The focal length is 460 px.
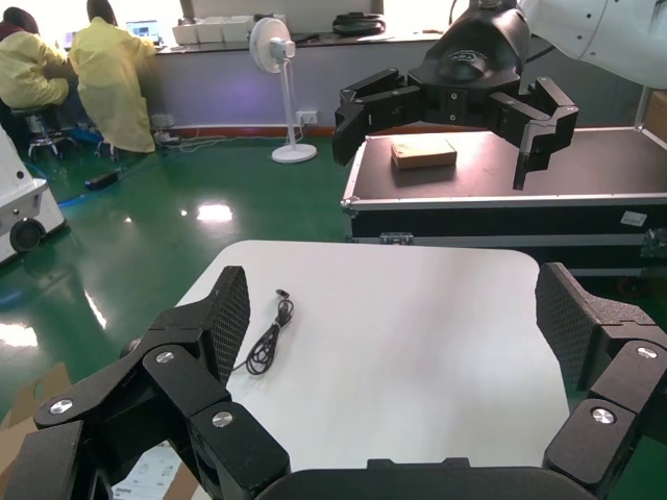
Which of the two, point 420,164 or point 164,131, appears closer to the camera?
point 420,164

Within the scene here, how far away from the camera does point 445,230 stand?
66.45 inches

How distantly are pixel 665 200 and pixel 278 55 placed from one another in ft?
7.684

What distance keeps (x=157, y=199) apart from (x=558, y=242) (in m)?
2.594

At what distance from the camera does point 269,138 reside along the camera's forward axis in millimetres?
4269

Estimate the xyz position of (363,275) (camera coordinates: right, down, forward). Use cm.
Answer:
(5.4, 4.5, 79.9)

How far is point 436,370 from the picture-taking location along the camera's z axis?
0.610 metres

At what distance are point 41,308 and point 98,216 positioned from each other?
3.086 feet

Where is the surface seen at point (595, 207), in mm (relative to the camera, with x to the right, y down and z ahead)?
(961, -155, 1598)

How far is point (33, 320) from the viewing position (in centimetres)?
214.8

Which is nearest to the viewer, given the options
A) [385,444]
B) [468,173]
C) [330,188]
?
[385,444]

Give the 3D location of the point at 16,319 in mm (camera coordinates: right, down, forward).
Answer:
(-1454, 319, 2161)

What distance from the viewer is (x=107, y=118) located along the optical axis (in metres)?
3.952

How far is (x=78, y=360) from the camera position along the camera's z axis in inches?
75.83

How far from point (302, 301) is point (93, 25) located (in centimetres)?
392.8

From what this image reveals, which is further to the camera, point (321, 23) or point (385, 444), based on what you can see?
point (321, 23)

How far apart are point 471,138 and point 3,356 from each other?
2.267 meters

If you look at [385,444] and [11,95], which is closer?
[385,444]

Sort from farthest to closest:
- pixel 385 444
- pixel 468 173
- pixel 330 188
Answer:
pixel 330 188, pixel 468 173, pixel 385 444

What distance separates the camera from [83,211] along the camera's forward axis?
10.086ft

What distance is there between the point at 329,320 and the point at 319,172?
298.5cm

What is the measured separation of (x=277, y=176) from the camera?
3532 millimetres

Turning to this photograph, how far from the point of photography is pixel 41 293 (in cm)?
233.2
